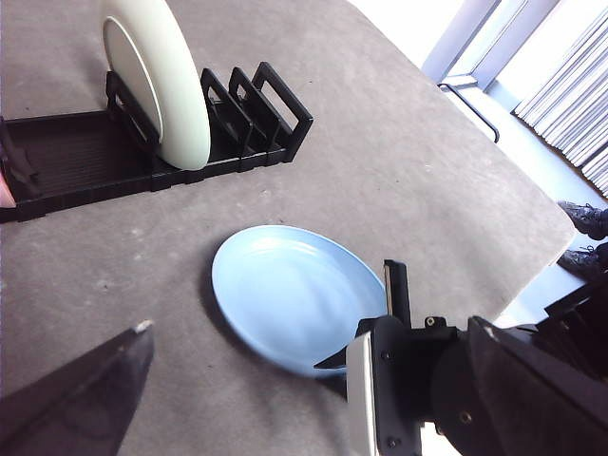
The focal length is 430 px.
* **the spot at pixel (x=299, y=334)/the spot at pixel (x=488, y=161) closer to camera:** spot at pixel (x=299, y=334)
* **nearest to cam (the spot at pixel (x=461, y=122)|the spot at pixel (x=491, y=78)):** spot at pixel (x=461, y=122)
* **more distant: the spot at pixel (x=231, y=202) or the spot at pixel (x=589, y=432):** spot at pixel (x=231, y=202)
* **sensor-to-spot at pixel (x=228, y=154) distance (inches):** 22.1
